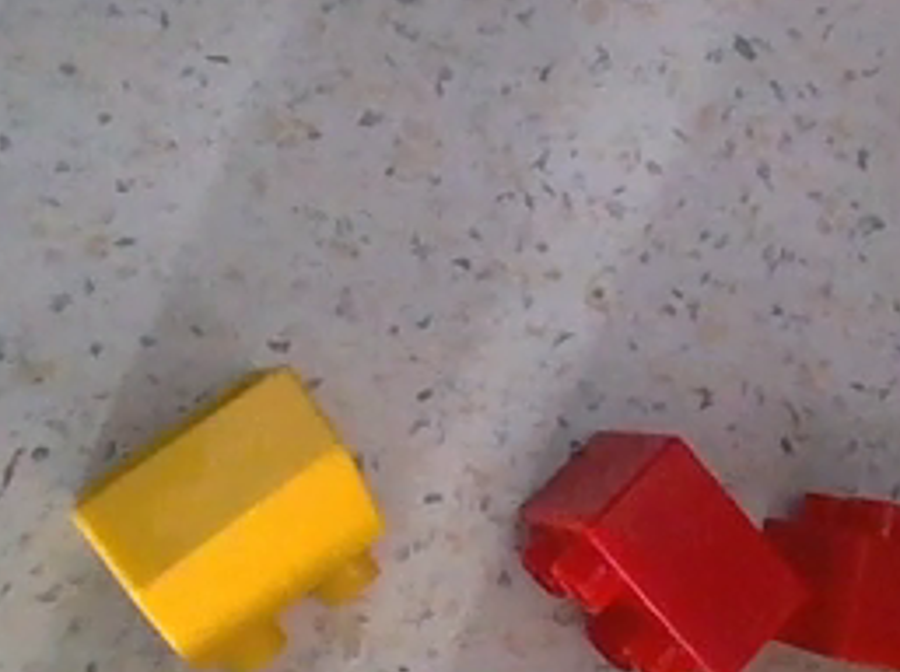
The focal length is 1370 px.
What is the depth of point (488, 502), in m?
0.213
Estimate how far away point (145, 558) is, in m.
0.165
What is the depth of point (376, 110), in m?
0.213
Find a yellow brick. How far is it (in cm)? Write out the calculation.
Pixel: (232, 516)
Opposite edges: (136, 604), (350, 452)
Apparent size = √((350 − 136)² + (604 − 452)²) = 262 px
Actual size ≈ 3.1 cm
Distance from the camera = focal length × actual size / apparent size = 1370 × 3.1 / 262 = 16.2 cm
